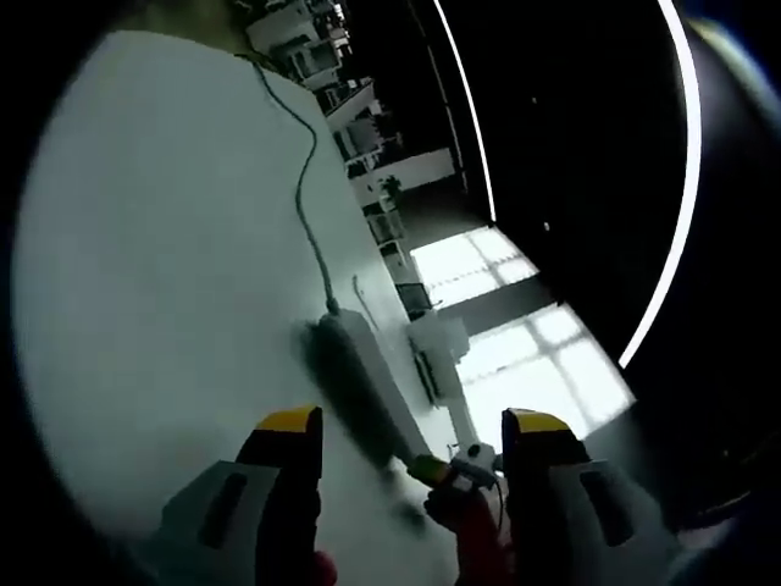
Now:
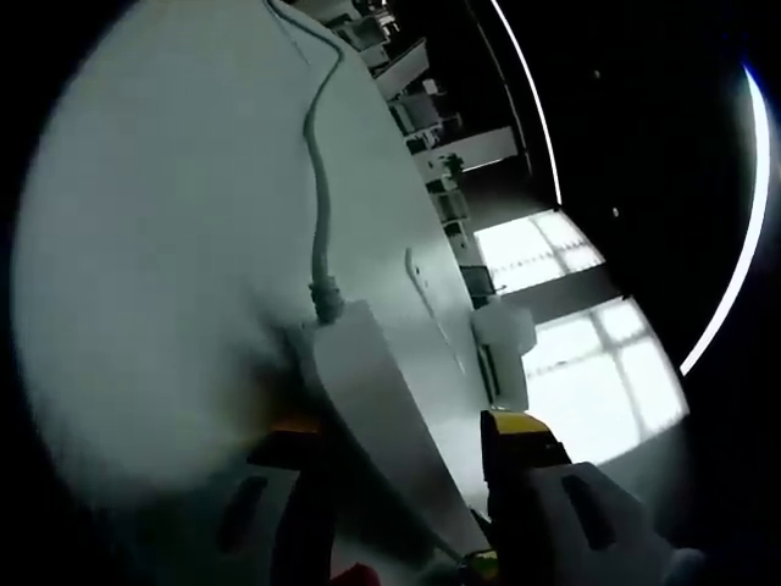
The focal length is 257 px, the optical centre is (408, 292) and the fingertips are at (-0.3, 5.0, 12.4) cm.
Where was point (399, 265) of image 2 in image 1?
[349, 287]
